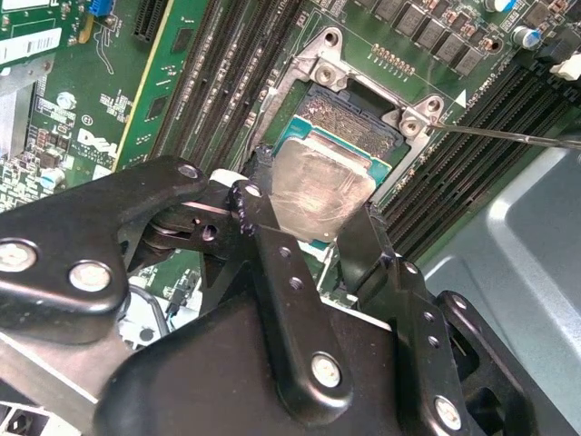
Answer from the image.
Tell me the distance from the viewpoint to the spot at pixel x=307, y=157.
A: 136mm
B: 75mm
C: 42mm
A
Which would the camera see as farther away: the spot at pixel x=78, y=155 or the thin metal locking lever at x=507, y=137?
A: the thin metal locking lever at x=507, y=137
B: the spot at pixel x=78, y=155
B
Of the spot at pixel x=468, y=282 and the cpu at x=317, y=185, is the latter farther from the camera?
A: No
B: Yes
A
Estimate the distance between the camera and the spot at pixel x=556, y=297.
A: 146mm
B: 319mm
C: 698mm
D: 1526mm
A
